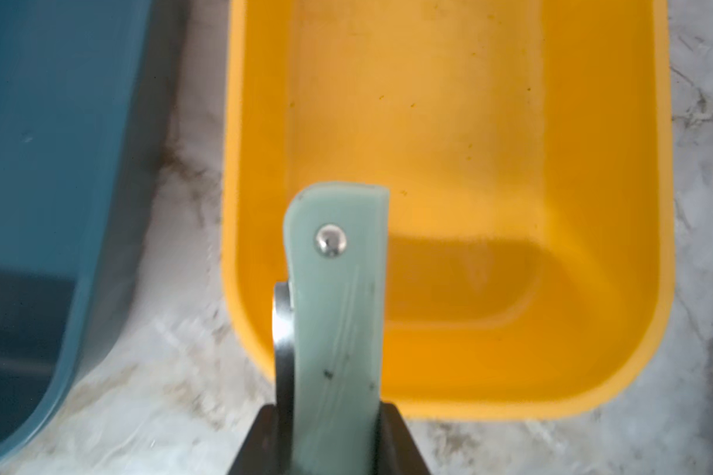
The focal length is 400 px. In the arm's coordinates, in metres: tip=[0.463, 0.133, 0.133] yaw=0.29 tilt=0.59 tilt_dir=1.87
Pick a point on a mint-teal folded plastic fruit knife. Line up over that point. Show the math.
Mint-teal folded plastic fruit knife: at (331, 315)
Where the gripper would land: (330, 425)
Offset right in the picture ≈ 0.000 m
Offset up in the picture ≈ 0.026 m
Picture right, in the arm's axes = (cos(yaw), sin(yaw)) = (cos(0.29), sin(0.29)) = (0.958, 0.286)
Picture up, in the arm's axes = (-sin(yaw), cos(yaw)) = (-0.286, 0.958)
Move = offset right · picture right + offset up · picture up = 0.000 · (0.958, 0.286) + 0.026 · (-0.286, 0.958) = (-0.007, 0.025) m
Goal = tip + move = (0.463, 0.133) + (-0.007, 0.025) = (0.456, 0.158) m
Length of the move = √((-0.007)² + 0.025²) = 0.026 m
Lined up before moving (within 0.02 m)? 0.026 ≥ 0.02, so no
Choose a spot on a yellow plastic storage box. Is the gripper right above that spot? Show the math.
Yellow plastic storage box: at (650, 157)
Where the gripper would land: (330, 425)
Offset right in the picture ≈ 0.120 m
Offset up in the picture ≈ 0.073 m
Picture right, in the arm's axes = (cos(yaw), sin(yaw)) = (cos(0.29), sin(0.29)) = (0.958, 0.286)
Picture up, in the arm's axes = (-sin(yaw), cos(yaw)) = (-0.286, 0.958)
Move = offset right · picture right + offset up · picture up = 0.120 · (0.958, 0.286) + 0.073 · (-0.286, 0.958) = (0.094, 0.104) m
Goal = tip + move = (0.463, 0.133) + (0.094, 0.104) = (0.557, 0.237) m
Length of the move = √(0.094² + 0.104²) = 0.140 m
Lined up (within 0.02 m)? 0.140 ≥ 0.02, so no
